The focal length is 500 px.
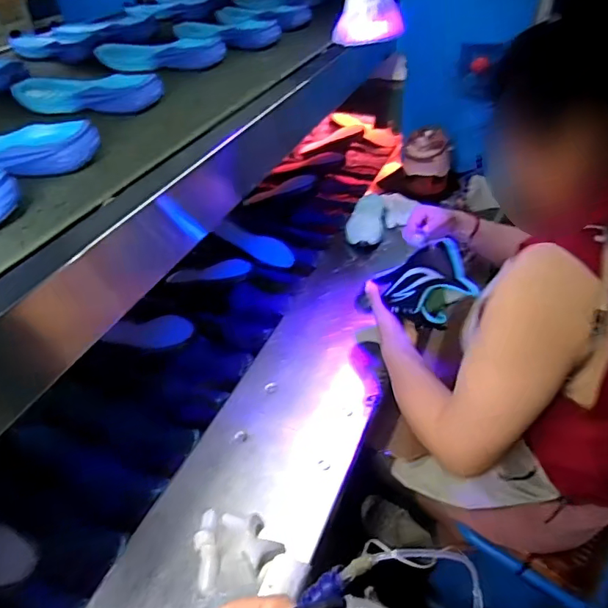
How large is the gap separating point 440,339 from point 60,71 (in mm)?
927

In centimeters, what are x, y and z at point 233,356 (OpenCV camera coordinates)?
(-13.5, 10.1, 96.0)

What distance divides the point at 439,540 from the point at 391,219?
0.735 meters

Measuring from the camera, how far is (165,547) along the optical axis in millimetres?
640

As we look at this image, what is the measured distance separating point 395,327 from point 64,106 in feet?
1.986

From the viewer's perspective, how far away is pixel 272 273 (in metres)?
1.117

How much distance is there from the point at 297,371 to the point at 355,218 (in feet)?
1.521

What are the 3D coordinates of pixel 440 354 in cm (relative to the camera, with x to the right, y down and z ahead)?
(27.8, 10.3, 102.1)

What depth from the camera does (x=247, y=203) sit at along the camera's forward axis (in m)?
1.273

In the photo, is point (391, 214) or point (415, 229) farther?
point (391, 214)

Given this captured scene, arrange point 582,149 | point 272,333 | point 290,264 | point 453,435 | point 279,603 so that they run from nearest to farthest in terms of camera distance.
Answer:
1. point 279,603
2. point 582,149
3. point 453,435
4. point 272,333
5. point 290,264

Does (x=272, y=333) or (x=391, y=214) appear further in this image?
(x=391, y=214)

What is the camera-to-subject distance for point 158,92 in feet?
2.468

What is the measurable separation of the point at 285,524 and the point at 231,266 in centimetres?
52.8

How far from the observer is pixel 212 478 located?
715mm

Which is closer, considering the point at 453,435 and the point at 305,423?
the point at 453,435

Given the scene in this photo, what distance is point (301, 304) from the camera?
1009mm

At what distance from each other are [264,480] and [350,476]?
126 millimetres

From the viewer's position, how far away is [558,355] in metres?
0.528

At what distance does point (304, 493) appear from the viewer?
2.315 ft

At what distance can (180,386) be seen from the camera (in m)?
0.911

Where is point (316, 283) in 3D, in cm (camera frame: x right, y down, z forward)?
(2.7, -4.4, 106.2)

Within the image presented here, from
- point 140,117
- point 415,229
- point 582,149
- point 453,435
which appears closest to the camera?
point 582,149
